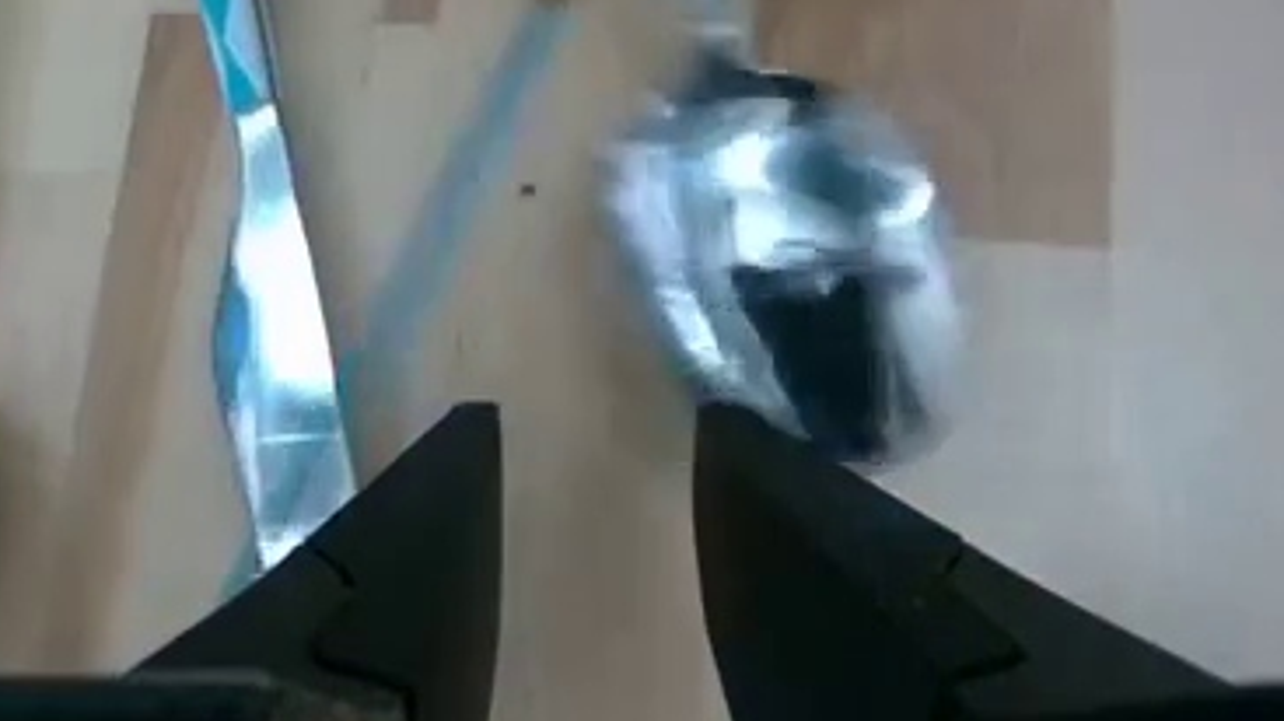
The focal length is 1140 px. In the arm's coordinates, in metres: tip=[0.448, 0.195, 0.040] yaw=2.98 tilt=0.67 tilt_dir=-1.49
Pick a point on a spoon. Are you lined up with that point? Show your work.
Spoon: at (778, 271)
Going straight down, the gripper lands at: (638, 485)
Gap right in the picture: about 0.018 m
Gap up in the picture: about 0.023 m
Picture right, in the arm's axes = (cos(yaw), sin(yaw)) = (cos(2.98), sin(2.98)) = (-0.987, 0.161)
Picture up, in the arm's axes = (-sin(yaw), cos(yaw)) = (-0.161, -0.987)
Move = gap right * picture right + gap up * picture up = 0.018 * (-0.987, 0.161) + 0.023 * (-0.161, -0.987) = (-0.021, -0.020) m
New position = tip + move = (0.448, 0.195) + (-0.021, -0.020) = (0.427, 0.175) m
Distance to move = sqrt((-0.021)^2 + (-0.020)^2) = 0.029 m
Lined up (within 0.02 m)? 0.029 >= 0.02, so no
